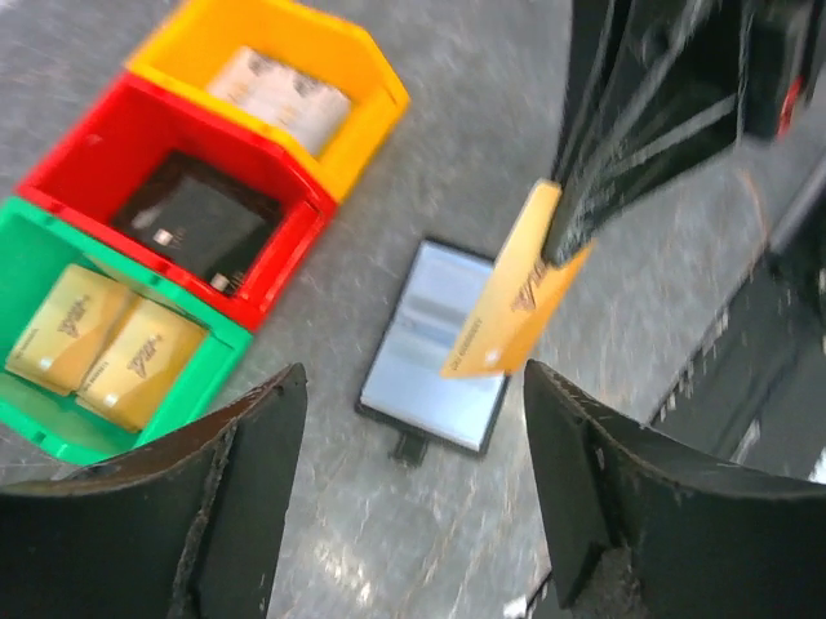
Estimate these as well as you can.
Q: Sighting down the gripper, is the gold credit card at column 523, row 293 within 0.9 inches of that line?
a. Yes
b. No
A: b
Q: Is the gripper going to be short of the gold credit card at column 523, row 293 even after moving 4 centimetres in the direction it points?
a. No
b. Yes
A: b
